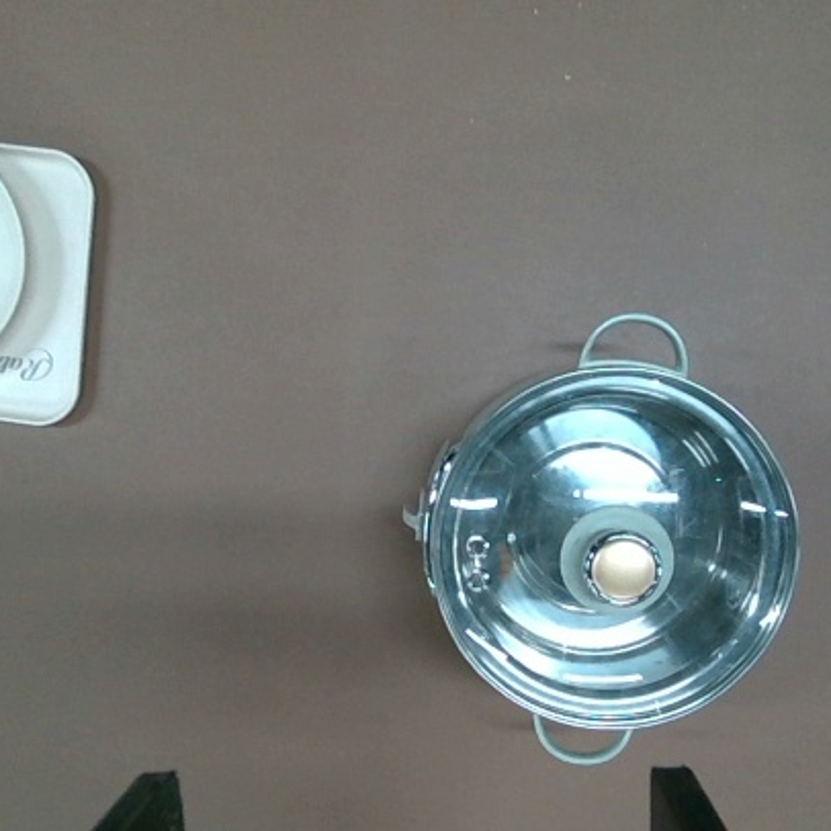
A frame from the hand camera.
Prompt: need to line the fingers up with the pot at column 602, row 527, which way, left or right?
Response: Right

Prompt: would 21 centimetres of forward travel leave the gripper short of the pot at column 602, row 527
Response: Yes

